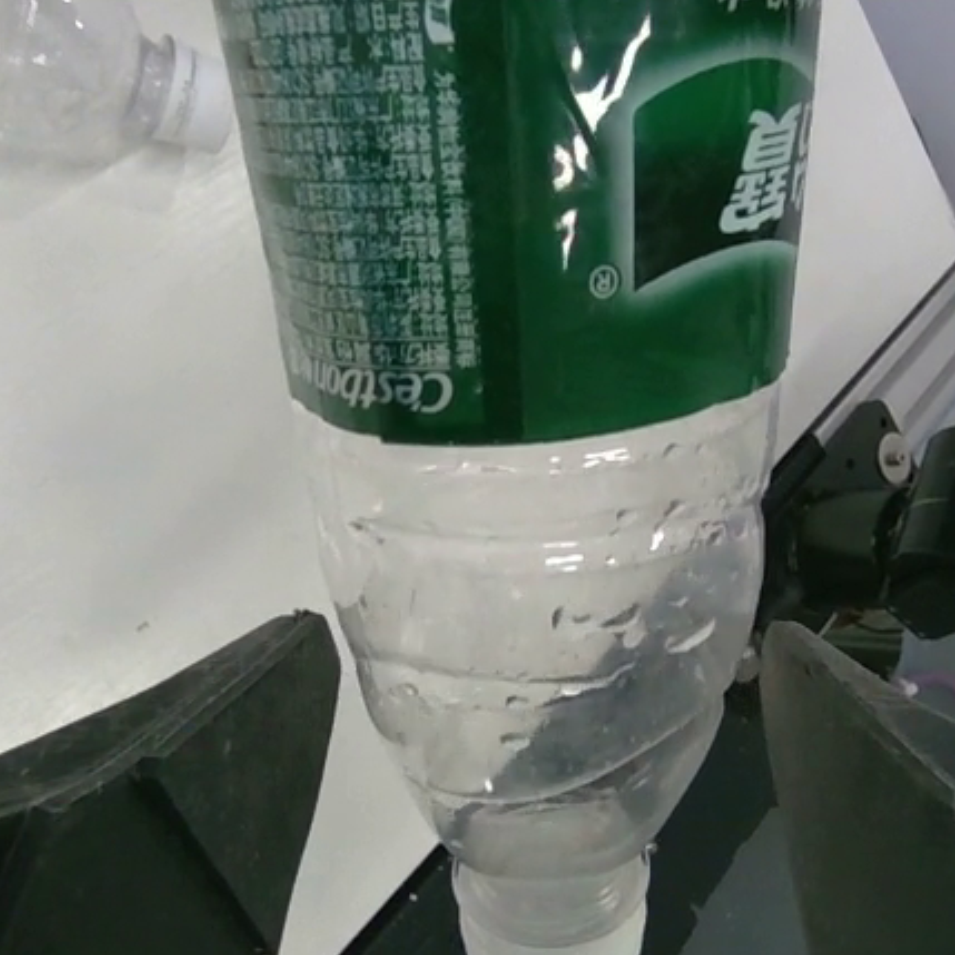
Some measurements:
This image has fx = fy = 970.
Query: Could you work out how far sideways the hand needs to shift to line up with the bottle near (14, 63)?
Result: Left 162 millimetres.
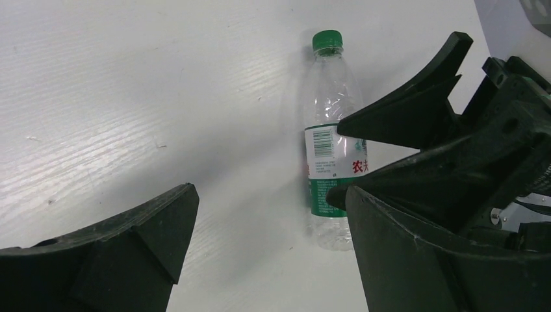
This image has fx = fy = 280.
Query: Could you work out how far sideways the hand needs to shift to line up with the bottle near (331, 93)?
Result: Right 58 millimetres.
